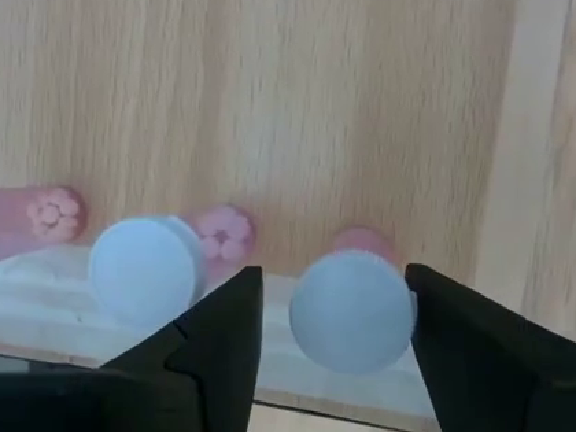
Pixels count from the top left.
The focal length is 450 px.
shallower of the shelf @ (28, 299) and the surface at (329, 170)	The surface at (329, 170).
farther object (the surface at (4, 122) | the surface at (375, 44))	The surface at (4, 122).
farther from viewpoint the surface at (309, 420) vs the surface at (137, 309)	The surface at (309, 420).
the surface at (247, 126) vs the surface at (150, 344) farther	The surface at (247, 126).
true distance the surface at (137, 309) to the shelf @ (28, 299)	10.4 centimetres.
direct distance the surface at (329, 170)–the surface at (4, 122)	12.6 centimetres.
